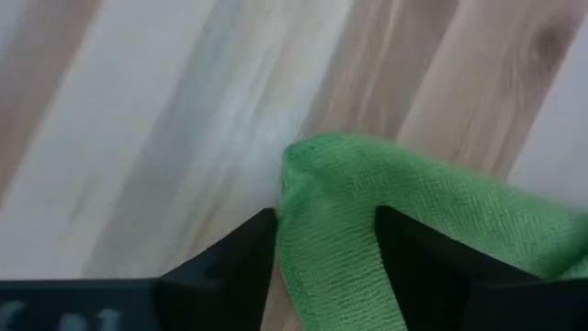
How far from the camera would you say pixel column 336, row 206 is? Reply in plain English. Around 4.2 inches.
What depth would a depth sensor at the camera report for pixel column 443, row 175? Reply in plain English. About 4.1 inches from the camera.
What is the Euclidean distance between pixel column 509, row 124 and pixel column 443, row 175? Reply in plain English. ~1.4 inches
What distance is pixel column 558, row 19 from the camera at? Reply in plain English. The camera is 4.4 inches from pixel column 558, row 19.
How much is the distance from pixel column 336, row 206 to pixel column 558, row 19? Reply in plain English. Around 4.3 inches, point to point.
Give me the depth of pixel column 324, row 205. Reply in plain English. The camera is 4.2 inches from pixel column 324, row 205.
